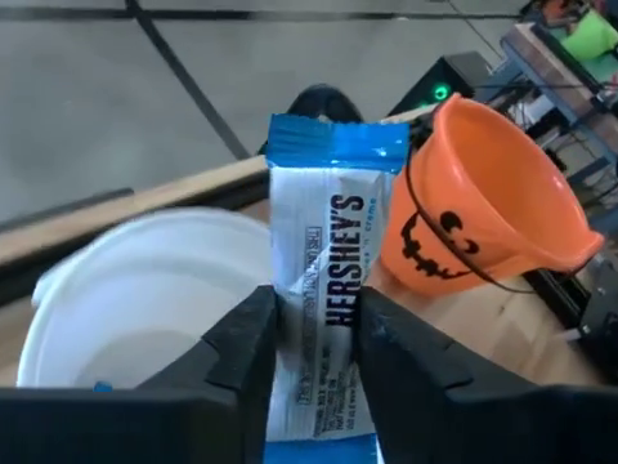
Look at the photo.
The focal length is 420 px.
**Question:** Determine whether the spot at x=376, y=197 or the spot at x=339, y=96 is closer to the camera.
**Answer:** spot at x=376, y=197

**Question:** From the camera, how far is the spot at x=300, y=179? I need it in cm. Just the number.
**Answer:** 9.1

**Question:** Which is nearer in depth, the spot at x=168, y=295 or the spot at x=92, y=30?
**Answer:** spot at x=168, y=295

**Question:** Is distance camera to the spot at x=344, y=97 smaller than 20 cm?
**Answer:** No

**Question:** What's the z-distance of the spot at x=415, y=326 from the camera? I need it in cm. Just the number.
**Answer:** 8.2

